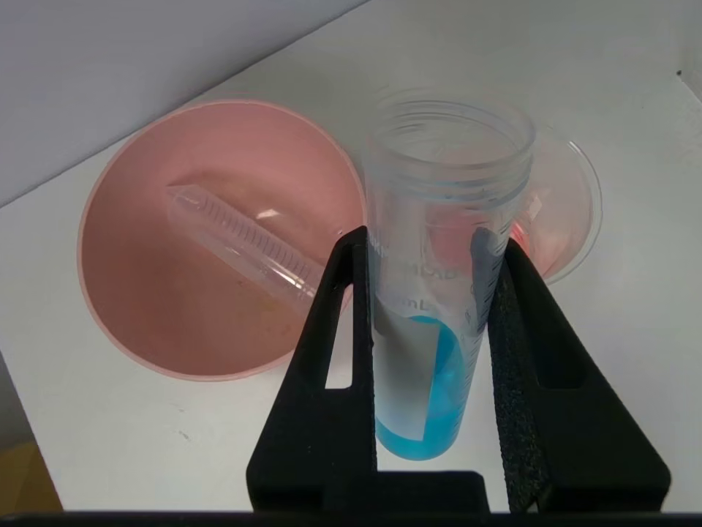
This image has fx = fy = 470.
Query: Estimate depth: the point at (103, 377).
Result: The depth is 31.5cm.
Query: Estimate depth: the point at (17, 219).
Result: The depth is 34.4cm.
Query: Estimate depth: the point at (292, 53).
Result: The depth is 35.2cm.
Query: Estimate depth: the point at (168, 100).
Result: The depth is 34.2cm.
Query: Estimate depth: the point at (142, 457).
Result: The depth is 30.0cm.
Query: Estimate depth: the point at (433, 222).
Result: The depth is 9.2cm.
